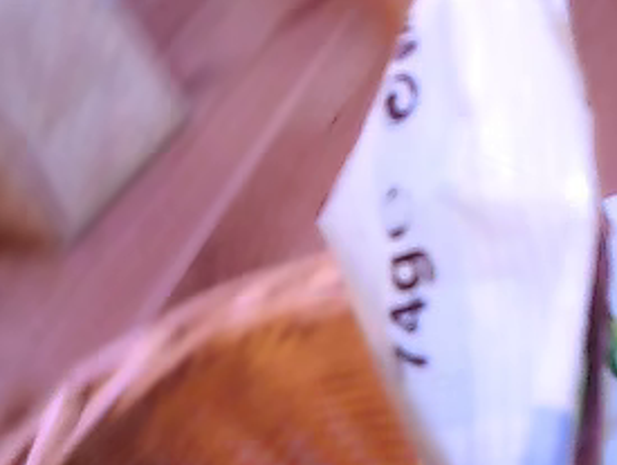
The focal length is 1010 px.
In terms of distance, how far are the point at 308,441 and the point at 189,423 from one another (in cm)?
3.8

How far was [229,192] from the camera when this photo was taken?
1.606 feet

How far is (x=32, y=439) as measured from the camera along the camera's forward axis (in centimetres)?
25.0

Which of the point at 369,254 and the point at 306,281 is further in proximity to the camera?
the point at 306,281

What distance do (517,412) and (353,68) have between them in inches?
17.34

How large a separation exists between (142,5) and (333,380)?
1.376 feet

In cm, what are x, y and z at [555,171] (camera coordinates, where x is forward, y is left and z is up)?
(10.1, -2.5, 0.6)

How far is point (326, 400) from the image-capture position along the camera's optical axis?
28.8 cm

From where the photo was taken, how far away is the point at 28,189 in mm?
477

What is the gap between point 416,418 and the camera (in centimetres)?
10.3

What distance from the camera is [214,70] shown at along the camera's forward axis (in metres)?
0.568

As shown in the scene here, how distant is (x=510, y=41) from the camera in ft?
0.352

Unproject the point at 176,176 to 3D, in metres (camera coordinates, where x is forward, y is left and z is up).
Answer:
(0.512, 0.063, 0.027)

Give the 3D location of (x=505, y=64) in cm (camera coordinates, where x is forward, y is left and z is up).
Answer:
(10.6, -2.1, 1.8)

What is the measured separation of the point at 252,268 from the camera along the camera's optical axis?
1.462 feet

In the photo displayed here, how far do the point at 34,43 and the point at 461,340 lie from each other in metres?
0.393

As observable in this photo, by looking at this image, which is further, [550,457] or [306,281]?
[306,281]

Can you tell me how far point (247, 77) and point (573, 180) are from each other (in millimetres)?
461

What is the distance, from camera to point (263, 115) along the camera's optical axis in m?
0.523

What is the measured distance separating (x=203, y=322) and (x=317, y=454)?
62 mm
